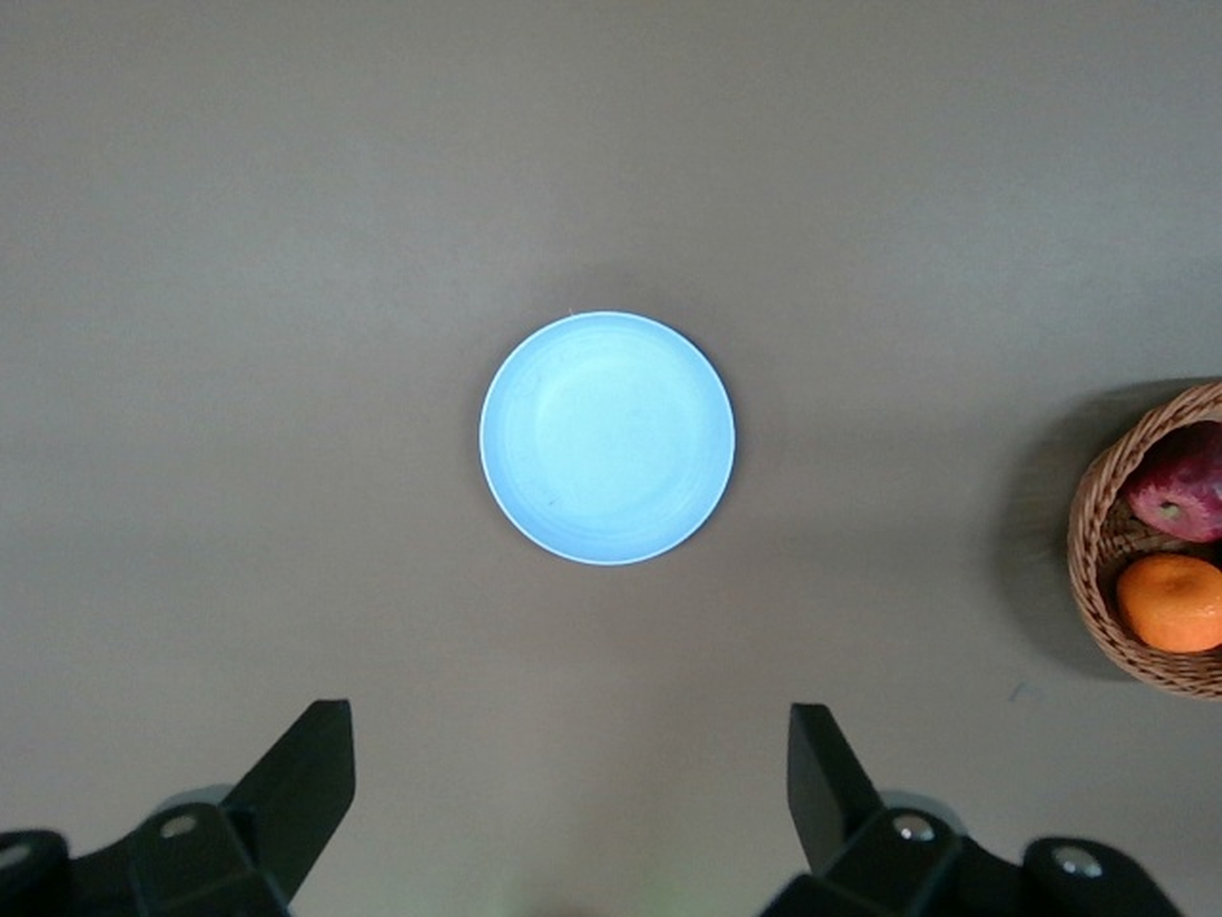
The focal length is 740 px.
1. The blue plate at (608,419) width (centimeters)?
Best guess: 19.7 cm.
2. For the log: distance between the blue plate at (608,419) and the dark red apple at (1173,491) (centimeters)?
Close to 41.2 cm.
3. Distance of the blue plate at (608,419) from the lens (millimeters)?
Depth: 594 mm.
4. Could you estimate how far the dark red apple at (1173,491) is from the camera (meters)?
Around 0.520 m.
